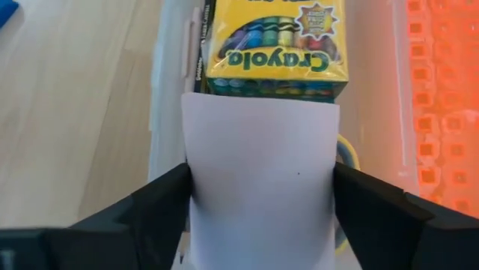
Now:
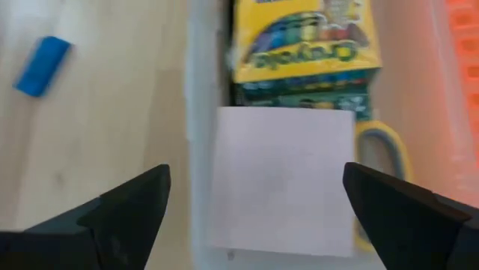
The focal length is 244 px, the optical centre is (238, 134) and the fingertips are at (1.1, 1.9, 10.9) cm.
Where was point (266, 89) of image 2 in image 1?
[236, 88]
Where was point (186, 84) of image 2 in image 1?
[153, 70]
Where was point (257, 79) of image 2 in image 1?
[229, 76]
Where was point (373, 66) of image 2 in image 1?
[341, 80]
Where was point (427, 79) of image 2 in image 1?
[385, 99]
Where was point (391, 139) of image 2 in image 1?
[348, 152]
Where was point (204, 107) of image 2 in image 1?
[171, 99]
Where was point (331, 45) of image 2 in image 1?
[305, 53]
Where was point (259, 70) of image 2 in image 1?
[232, 67]
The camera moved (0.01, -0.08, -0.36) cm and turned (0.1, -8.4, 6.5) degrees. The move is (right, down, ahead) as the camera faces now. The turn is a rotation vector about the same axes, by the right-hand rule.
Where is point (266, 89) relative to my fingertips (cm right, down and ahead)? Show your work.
Match in image 1: (236, 88)
Lens distortion: small
Without the rotation = (236, 88) rotated by (-0.1, 8.4, -6.5) degrees = (267, 87)
Disparity in y = 87 − 89 = -2 px, too small to triangulate
Depth ≈ 13.2 cm
Right of the camera = (x − centre x) × depth ÷ focal length = (266 − 238) × 13.2 ÷ 244 = 1.5 cm
Down from the camera = (y − centre y) × depth ÷ focal length = (89 − 134) × 13.2 ÷ 244 = -2.4 cm
From the fingertips = (right, down, depth) − fingertips = (1.5, -2.4, 13.2) − (1.1, 1.9, 10.9) = (0.4, -4.3, 2.3) cm
Between the fingers? no
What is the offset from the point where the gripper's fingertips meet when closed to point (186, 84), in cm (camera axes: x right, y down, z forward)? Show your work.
Match in image 1: (153, 70)
Lens distortion: small
Without the rotation = (153, 70) rotated by (-0.1, 8.4, -6.5) degrees = (185, 81)
Disparity in y = 81 − 84 = -3 px, too small to triangulate
Depth ≈ 17.1 cm
Right of the camera = (x − centre x) × depth ÷ focal length = (186 − 238) × 17.1 ÷ 244 = -3.6 cm
Down from the camera = (y − centre y) × depth ÷ focal length = (84 − 134) × 17.1 ÷ 244 = -3.5 cm
From the fingertips = (right, down, depth) − fingertips = (-3.6, -3.5, 17.1) − (1.1, 1.9, 10.9) = (-4.7, -5.4, 6.2) cm
Between the fingers? no
